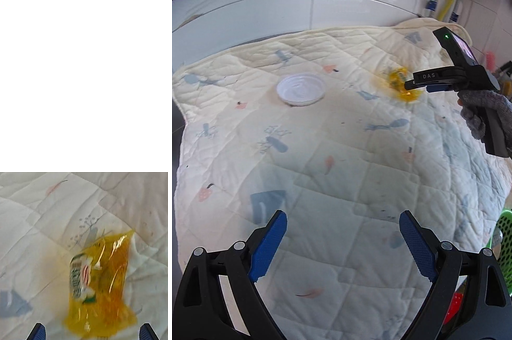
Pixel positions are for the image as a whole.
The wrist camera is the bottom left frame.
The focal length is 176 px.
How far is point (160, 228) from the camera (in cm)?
14.8
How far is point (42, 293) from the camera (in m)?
0.191
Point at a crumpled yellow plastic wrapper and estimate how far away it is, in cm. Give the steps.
Location: (101, 287)
Endpoints: (97, 239), (100, 337)
Span in the image = sqrt((100 - 97)^2 + (337 - 239)^2) = 98 px
Real span ≈ 9.0 cm
Distance from the camera = focal length * real span / span in the image = 176 * 9.0 / 98 = 16.2 cm
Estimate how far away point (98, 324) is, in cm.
15.4
